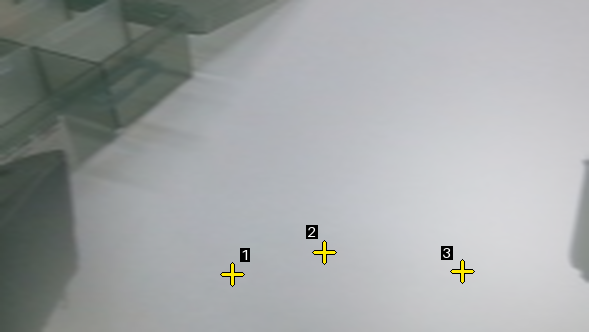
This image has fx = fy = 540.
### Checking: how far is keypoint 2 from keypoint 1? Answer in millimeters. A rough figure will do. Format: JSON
{"estimate_mm": 34}

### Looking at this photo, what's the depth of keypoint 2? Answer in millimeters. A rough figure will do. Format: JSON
{"estimate_mm": 201}

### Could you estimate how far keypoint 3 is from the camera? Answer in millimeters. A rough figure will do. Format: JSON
{"estimate_mm": 191}

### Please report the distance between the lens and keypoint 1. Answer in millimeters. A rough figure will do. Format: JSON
{"estimate_mm": 195}

